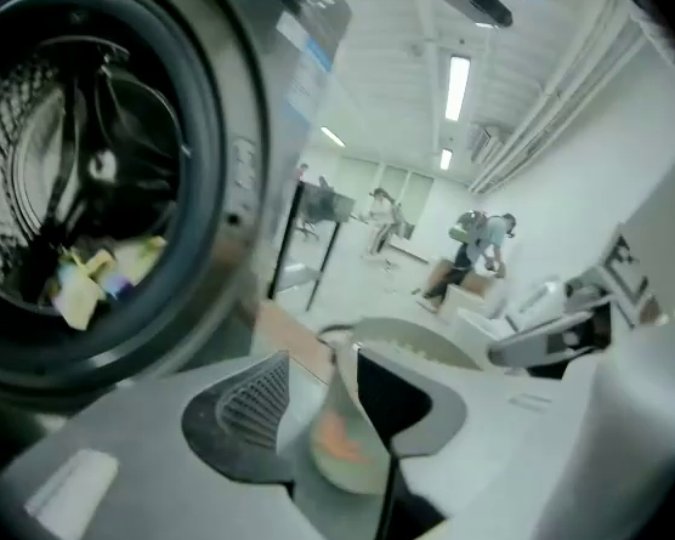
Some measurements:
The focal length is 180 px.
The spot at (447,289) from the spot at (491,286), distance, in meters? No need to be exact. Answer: 0.5 m
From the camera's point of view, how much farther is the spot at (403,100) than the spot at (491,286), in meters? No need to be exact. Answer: 0.4 m
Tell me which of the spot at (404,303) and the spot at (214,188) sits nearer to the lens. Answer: the spot at (214,188)
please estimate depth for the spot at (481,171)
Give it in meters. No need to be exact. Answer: 3.3 m
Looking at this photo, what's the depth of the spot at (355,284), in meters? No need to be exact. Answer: 2.1 m
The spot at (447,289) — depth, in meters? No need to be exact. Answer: 2.1 m
